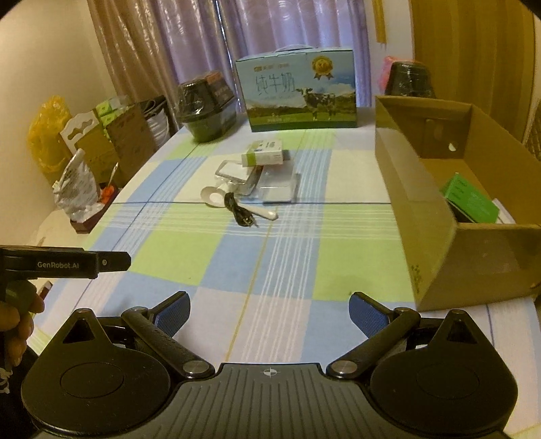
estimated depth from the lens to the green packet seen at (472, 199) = 6.3 in.
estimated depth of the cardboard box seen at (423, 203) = 8.4 in.
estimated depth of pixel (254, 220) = 15.5 in.
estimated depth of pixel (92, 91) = 53.7 in.
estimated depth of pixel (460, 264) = 6.7 in.
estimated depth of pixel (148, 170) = 23.8 in.
